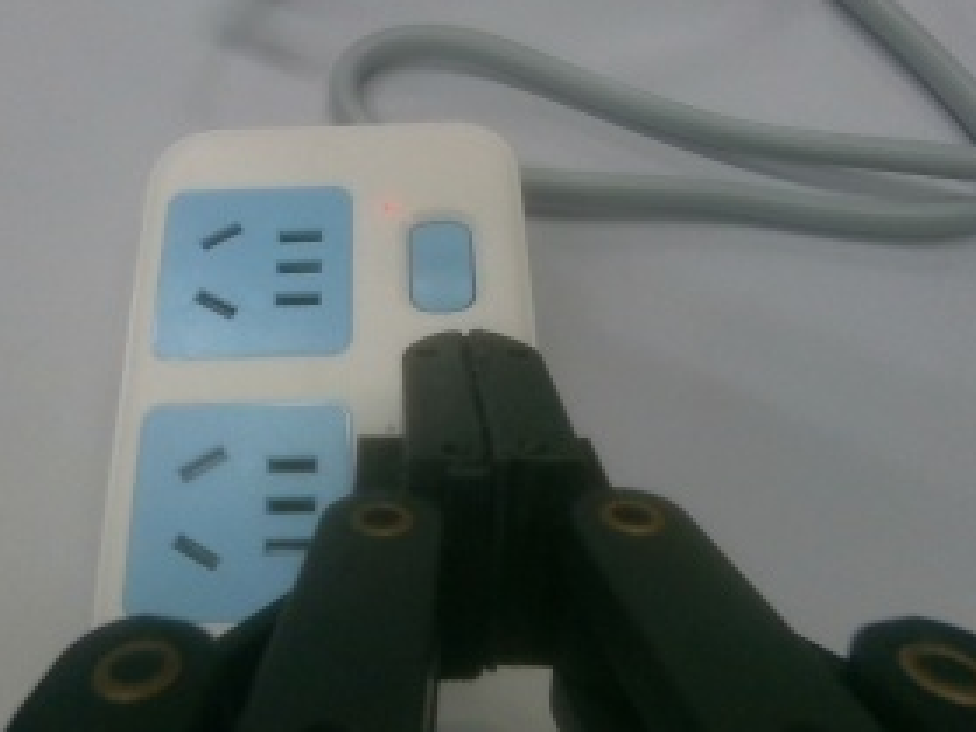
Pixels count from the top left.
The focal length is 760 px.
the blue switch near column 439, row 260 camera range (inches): 5
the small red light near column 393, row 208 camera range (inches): 5
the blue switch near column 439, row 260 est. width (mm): 11
